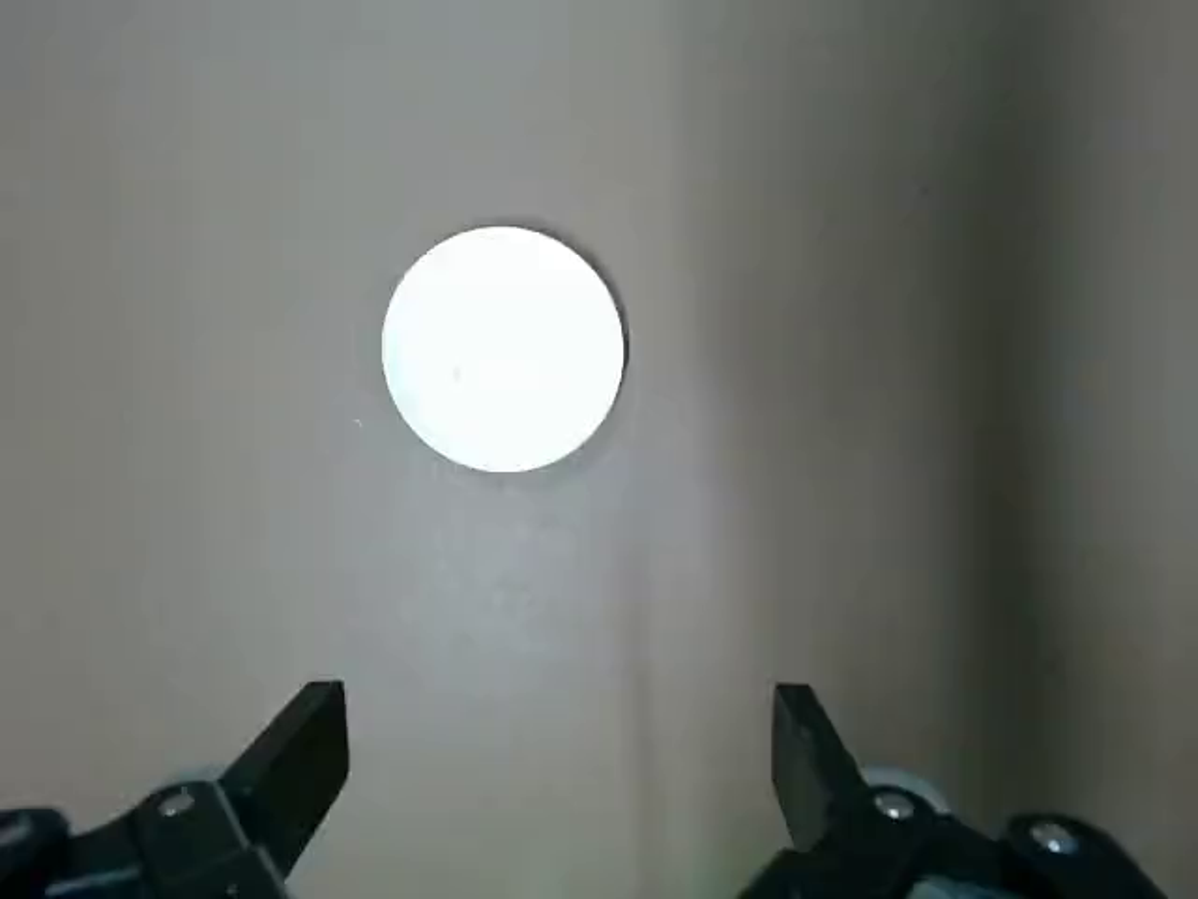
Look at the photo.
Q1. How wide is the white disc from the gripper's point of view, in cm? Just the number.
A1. 18.7

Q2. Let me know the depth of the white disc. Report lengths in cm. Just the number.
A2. 56.7

